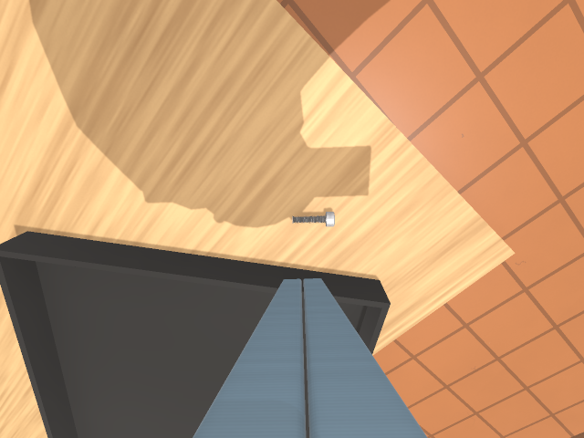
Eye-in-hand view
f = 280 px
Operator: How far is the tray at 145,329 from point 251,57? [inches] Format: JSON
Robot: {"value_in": 6.4}
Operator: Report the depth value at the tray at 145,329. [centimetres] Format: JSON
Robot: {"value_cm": 16.8}
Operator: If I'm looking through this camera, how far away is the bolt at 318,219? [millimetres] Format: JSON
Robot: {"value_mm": 136}
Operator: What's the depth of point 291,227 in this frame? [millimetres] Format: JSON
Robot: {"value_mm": 144}
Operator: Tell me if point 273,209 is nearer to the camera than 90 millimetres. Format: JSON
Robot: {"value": false}
